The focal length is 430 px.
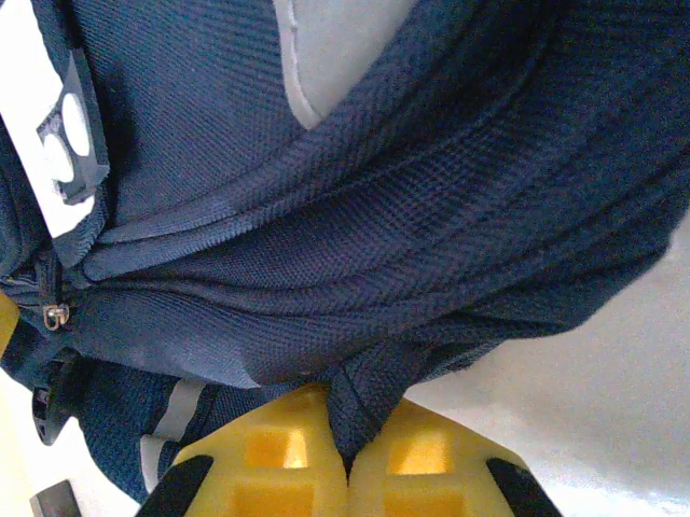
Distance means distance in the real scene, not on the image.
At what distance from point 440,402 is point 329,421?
44mm

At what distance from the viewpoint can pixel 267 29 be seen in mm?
63

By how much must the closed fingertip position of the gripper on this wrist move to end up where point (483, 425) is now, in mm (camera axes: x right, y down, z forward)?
(32, 7, 7)

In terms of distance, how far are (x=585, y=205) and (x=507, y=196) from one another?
11mm

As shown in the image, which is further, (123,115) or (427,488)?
(123,115)

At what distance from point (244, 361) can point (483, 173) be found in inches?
2.22

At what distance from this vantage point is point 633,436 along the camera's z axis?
0.079 metres

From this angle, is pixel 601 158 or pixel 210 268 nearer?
pixel 601 158

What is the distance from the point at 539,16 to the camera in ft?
0.185

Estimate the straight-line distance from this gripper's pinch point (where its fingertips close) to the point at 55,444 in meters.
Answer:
0.482

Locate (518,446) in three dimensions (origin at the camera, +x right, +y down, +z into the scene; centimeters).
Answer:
(4.0, 4.3, 9.6)

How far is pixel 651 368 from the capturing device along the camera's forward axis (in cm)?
7.5

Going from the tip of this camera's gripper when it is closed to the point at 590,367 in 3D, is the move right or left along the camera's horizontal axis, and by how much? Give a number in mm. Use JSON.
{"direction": "right", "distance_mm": 47}

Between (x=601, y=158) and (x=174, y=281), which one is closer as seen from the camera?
(x=601, y=158)

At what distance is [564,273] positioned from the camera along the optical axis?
66 millimetres

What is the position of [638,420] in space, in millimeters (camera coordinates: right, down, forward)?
(55, 30, 78)

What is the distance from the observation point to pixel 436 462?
0.070 metres

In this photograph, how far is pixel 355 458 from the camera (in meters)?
0.066

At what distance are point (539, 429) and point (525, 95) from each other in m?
0.071

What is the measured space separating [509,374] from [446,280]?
0.150ft

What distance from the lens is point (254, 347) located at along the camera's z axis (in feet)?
0.265

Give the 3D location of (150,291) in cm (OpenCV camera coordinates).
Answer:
(-4.8, 0.8, 10.5)

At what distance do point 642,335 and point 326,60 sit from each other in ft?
0.235

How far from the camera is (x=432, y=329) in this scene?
6.8 centimetres

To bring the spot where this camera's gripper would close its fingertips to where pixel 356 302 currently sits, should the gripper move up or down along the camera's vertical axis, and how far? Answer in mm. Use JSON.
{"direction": "up", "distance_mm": 27}
